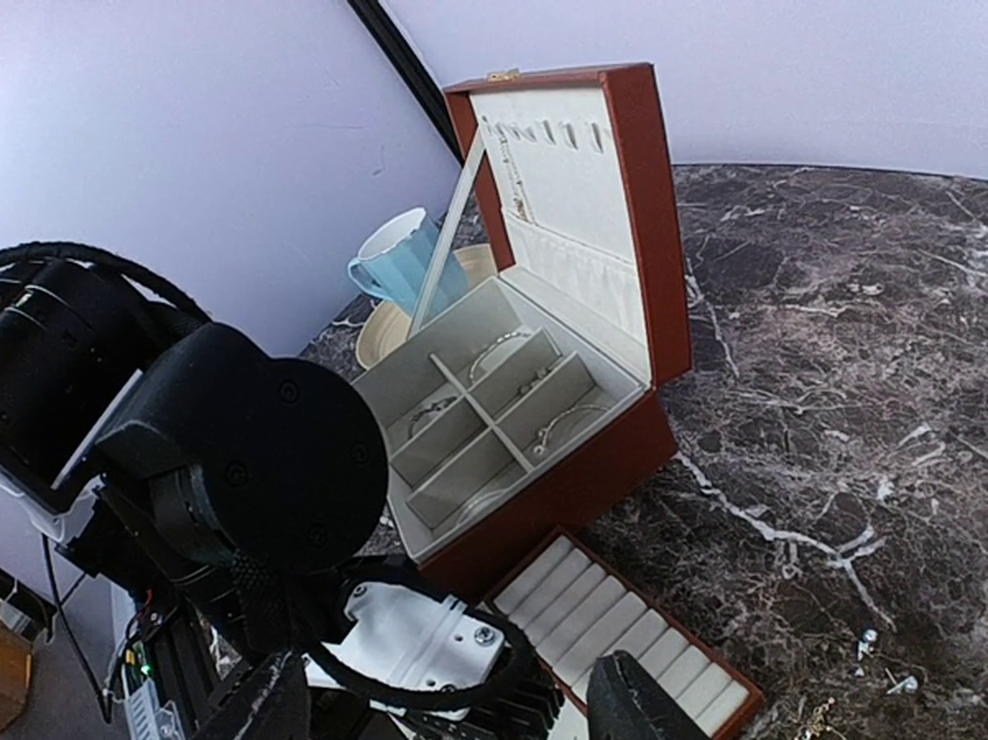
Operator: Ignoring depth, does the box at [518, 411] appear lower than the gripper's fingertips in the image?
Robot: No.
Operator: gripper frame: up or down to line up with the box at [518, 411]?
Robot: Go down.
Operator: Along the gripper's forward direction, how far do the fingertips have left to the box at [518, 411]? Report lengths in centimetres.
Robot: The box at [518, 411]: 28.6 cm.
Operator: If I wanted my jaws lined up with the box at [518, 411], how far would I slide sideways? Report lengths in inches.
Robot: 1.9 in to the right, roughly.
